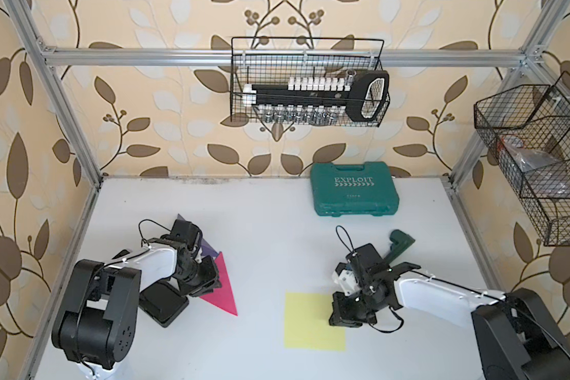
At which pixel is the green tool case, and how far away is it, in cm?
(354, 187), 113.8 cm
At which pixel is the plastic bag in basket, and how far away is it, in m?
(543, 174), 0.711 m
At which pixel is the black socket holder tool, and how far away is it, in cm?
(359, 95), 85.5 cm
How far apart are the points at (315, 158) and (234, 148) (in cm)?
26.0
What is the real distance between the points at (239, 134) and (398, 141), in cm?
48.1
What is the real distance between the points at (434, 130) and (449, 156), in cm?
12.8
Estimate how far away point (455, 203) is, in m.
1.20
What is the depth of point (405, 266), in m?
0.69
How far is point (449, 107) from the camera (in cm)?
105.3
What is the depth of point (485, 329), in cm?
47.2
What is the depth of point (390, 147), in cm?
117.0
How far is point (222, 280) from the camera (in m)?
0.99
